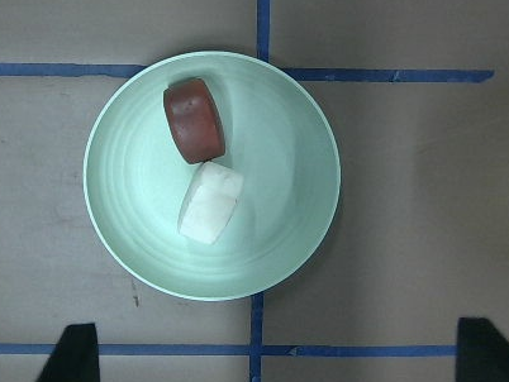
[request] Are my finger tips less than 0.1 m off from the small white rounded bun @ (209, 203)?
[reply] No
[request] I need the approach-axis distance from the fingertips to the reddish-brown oval bun @ (195, 119). Report lengths in m. Round it.
[reply] 0.28
[request] left/right + up/down from the gripper axis to the reddish-brown oval bun @ (195, 119)
Report lengths in m. Round it.
[reply] left 0.04, up 0.03
